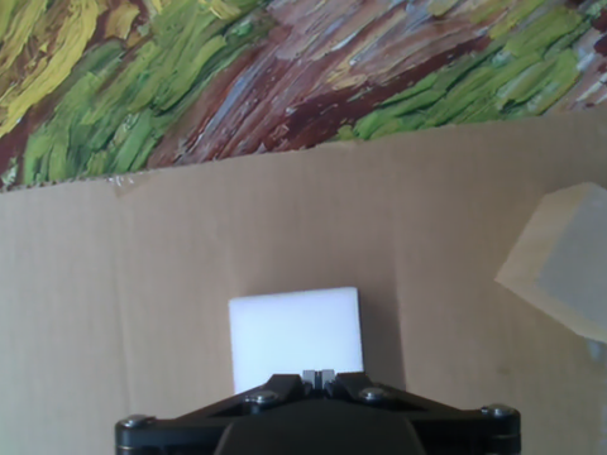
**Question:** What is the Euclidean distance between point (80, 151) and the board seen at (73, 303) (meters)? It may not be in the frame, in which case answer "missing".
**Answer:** Around 0.091 m.

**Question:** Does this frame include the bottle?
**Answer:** No.

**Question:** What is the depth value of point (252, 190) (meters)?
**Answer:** Around 0.342 m.

